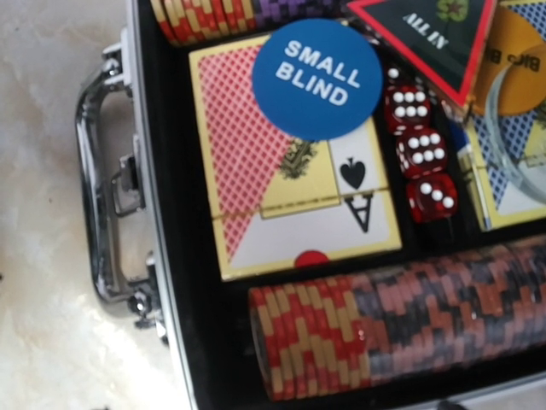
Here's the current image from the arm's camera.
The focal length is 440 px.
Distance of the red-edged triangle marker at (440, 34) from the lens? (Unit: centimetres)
14.4 cm

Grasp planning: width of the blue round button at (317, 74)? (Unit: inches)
1.9 in

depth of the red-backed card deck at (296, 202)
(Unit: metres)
0.154 m

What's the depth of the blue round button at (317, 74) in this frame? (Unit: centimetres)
15.6 cm

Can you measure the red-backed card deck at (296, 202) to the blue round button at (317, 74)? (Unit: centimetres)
4.8 cm

